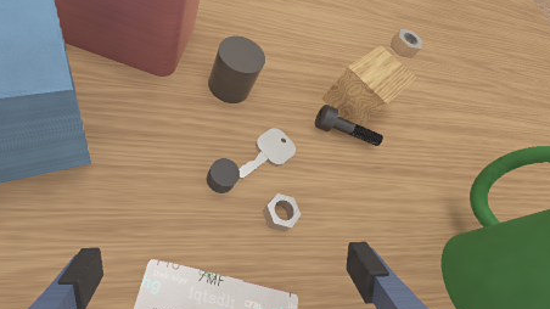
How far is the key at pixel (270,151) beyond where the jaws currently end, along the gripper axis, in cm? 11.7 centimeters.
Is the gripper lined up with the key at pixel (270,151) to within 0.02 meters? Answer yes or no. No.
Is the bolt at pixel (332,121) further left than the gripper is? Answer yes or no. No.
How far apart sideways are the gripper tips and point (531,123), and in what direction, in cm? 31.9 centimeters right.
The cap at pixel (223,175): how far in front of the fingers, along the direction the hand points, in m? 0.086 meters.
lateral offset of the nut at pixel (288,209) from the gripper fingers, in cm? 4.0 centimeters right.
